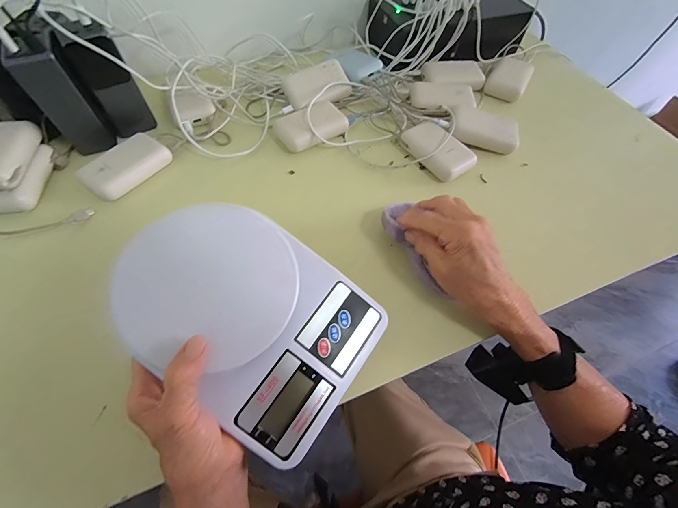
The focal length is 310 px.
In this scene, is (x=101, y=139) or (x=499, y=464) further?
(x=499, y=464)

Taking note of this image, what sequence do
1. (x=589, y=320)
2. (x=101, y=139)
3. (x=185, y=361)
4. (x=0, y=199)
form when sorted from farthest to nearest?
(x=589, y=320) > (x=101, y=139) > (x=0, y=199) > (x=185, y=361)

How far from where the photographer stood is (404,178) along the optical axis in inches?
17.42

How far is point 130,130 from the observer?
46.0 cm

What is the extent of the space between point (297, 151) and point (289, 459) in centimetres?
37.4

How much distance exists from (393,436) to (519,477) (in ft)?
2.205

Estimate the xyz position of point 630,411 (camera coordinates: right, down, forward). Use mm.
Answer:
(277, 150, 293)

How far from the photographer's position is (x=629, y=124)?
0.498 metres

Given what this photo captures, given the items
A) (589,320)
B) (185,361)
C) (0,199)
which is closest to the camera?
(185,361)

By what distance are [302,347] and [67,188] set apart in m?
0.383

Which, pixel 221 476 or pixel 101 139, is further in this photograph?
pixel 101 139

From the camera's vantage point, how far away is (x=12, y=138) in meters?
0.375

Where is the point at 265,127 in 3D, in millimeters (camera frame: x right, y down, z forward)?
(-114, -196, 477)

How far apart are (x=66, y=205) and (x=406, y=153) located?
45.6cm

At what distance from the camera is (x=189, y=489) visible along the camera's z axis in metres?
0.214

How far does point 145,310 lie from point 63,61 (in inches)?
13.57

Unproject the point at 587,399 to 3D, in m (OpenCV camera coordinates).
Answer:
(0.236, 0.139, 0.293)

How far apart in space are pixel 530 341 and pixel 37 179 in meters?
0.594

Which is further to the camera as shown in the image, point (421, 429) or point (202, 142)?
point (421, 429)

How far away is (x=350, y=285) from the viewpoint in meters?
0.292

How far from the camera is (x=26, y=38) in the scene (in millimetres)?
336

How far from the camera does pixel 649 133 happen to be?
0.495m

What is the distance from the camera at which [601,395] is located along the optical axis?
294 mm
